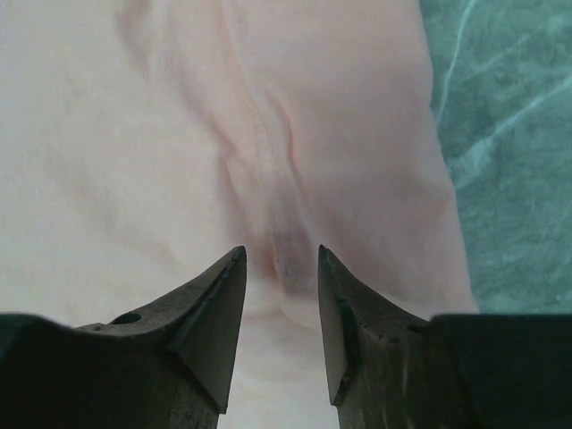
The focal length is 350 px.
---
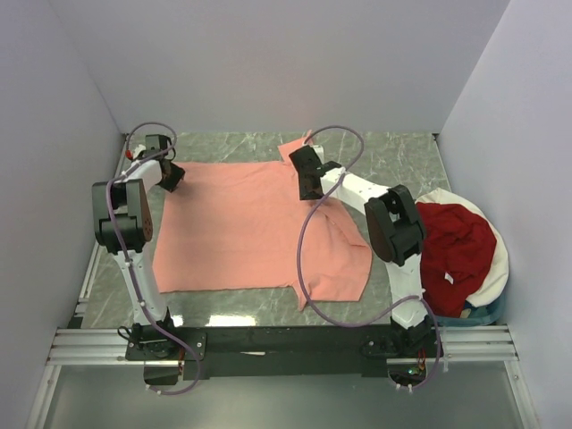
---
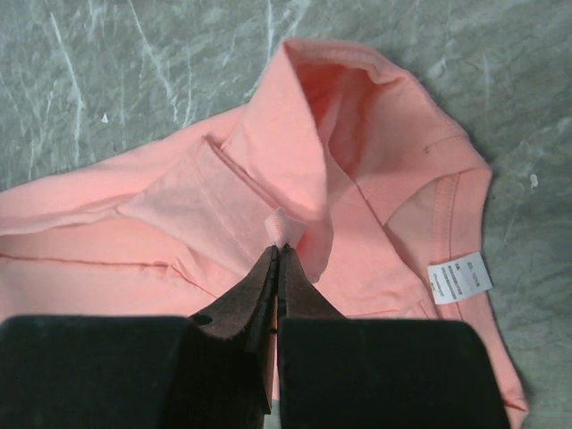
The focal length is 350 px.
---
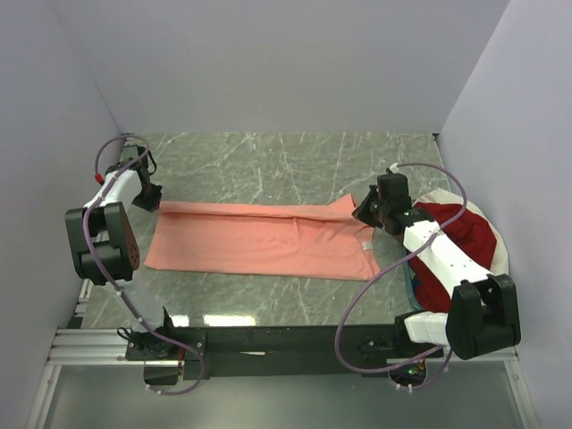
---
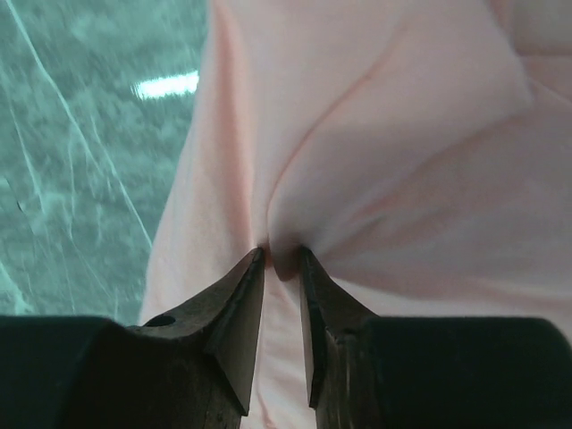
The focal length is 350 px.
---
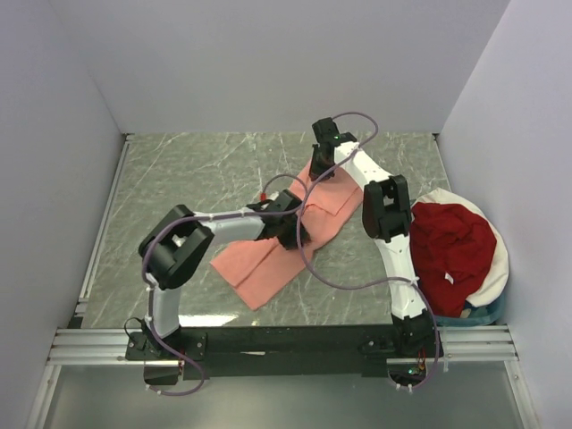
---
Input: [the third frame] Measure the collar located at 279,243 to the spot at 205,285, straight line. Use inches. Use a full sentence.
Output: A straight line from the collar located at 279,243 to the spot at 205,285 would be 7.3 inches long.
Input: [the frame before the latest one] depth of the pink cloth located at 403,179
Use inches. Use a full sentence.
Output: The distance from the camera to the pink cloth located at 403,179 comes out to 5.0 inches.
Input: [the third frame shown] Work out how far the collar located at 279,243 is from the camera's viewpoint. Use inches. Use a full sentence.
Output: The camera sees the collar located at 279,243 at a depth of 5.9 inches.
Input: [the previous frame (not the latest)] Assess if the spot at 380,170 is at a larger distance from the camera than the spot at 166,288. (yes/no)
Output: No
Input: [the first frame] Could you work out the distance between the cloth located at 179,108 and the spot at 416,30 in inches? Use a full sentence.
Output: Taking depth into account, the cloth located at 179,108 and the spot at 416,30 are 4.3 inches apart.
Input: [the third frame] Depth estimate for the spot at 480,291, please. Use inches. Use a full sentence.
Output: The spot at 480,291 has a depth from the camera of 8.4 inches.
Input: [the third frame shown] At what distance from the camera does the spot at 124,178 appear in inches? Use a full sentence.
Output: Judging by eye, the spot at 124,178 is 12.8 inches from the camera.
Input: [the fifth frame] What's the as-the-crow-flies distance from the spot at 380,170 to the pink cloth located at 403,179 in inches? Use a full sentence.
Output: The distance of the spot at 380,170 from the pink cloth located at 403,179 is about 0.3 inches.
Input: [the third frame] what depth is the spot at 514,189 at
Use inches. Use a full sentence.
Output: Along the camera's viewing axis, the spot at 514,189 is 7.8 inches out.
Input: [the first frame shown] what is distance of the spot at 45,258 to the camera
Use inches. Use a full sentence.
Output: Relative to the camera, the spot at 45,258 sits at a depth of 6.7 inches.
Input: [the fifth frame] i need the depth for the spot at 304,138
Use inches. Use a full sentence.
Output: Looking through the camera, the spot at 304,138 is about 5.1 inches away.
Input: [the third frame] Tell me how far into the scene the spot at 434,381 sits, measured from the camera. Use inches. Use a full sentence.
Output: The spot at 434,381 has a depth from the camera of 1.2 inches.
